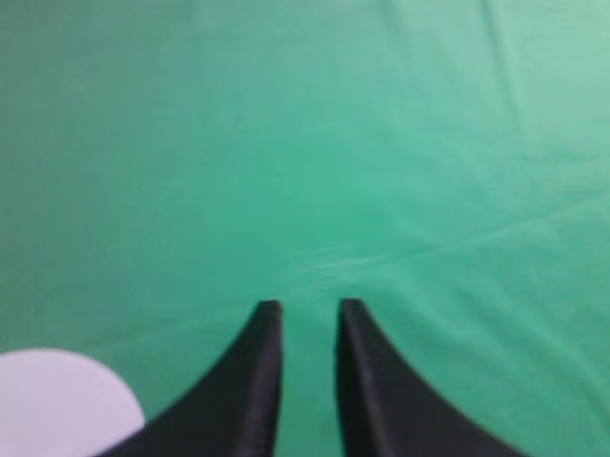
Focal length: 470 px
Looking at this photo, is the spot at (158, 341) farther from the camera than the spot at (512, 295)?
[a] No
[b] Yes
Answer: a
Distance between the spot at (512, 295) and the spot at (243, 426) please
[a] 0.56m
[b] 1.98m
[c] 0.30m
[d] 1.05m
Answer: c
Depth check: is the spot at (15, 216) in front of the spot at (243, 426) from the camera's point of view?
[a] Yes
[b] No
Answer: b
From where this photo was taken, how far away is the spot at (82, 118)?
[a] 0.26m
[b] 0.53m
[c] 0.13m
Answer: a
